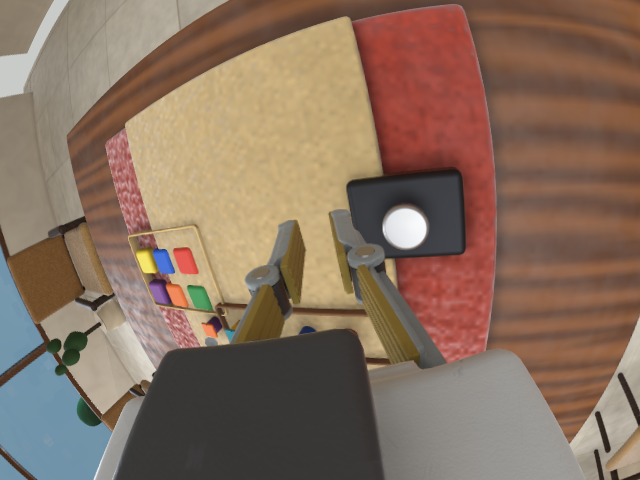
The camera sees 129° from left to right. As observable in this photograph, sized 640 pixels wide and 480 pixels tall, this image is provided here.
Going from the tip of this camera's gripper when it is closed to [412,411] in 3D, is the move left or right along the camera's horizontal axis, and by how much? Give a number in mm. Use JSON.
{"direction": "right", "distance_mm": 18}

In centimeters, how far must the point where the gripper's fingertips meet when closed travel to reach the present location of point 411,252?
14.8

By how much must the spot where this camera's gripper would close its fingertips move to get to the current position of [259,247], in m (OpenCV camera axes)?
(-0.077, 0.008, 0.192)

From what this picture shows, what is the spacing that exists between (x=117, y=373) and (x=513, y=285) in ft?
15.43

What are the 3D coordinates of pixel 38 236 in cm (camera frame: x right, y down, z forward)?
(-349.3, -4.3, 227.6)

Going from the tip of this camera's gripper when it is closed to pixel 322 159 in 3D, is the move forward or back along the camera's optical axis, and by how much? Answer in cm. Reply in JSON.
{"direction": "forward", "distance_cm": 11.9}

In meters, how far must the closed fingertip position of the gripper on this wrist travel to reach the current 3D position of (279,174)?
0.17

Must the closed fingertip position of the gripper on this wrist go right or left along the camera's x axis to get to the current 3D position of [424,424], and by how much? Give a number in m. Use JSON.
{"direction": "right", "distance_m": 0.019}

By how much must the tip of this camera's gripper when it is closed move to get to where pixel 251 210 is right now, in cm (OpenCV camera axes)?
(-8.4, -3.9, 17.5)

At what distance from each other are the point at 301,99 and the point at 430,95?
5.23 inches

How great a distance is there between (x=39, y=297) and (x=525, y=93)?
2316 millimetres

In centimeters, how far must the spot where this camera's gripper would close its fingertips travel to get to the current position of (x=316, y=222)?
15.1

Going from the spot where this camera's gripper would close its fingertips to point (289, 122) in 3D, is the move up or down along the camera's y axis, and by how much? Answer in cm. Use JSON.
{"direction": "up", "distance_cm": 12.9}

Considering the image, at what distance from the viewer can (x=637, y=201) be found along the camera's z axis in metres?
0.19

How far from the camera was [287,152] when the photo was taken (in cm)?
30.2

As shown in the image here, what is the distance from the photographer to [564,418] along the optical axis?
331 mm

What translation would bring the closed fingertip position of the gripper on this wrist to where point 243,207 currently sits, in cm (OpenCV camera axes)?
(-9.6, -4.4, 17.7)

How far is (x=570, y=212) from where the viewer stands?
0.24 meters

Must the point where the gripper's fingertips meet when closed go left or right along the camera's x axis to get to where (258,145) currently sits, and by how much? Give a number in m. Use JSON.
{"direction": "left", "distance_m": 0.069}

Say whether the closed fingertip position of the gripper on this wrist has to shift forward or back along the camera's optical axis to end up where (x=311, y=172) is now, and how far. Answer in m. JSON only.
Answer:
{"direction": "forward", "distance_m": 0.128}
